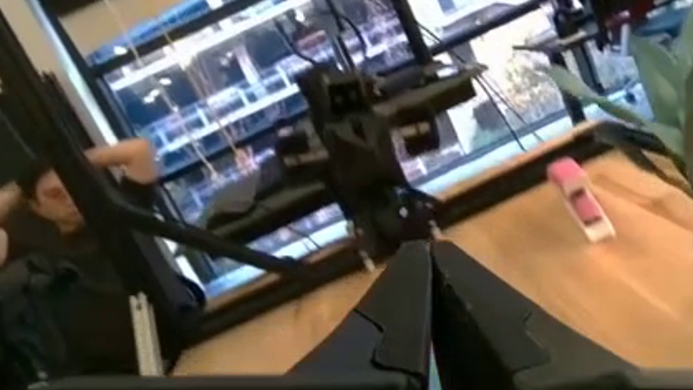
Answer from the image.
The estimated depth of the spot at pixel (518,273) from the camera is fifty-eight centimetres.
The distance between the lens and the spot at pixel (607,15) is two hundred sixteen centimetres.
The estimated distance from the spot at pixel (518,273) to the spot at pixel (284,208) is sixty-six centimetres.
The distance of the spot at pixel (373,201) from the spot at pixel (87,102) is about three hundred thirty-four centimetres.
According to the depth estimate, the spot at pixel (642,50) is forty centimetres from the camera.
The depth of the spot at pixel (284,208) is one hundred sixteen centimetres.
